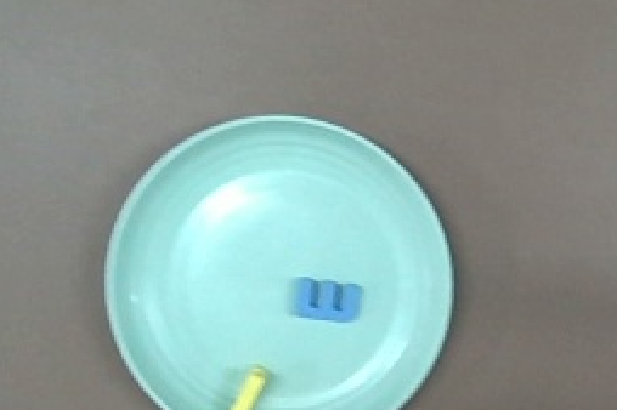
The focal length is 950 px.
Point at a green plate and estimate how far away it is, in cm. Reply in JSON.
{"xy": [185, 260], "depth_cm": 55.9}
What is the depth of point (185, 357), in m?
0.567
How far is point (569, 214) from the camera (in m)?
0.594
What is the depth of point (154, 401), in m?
0.576
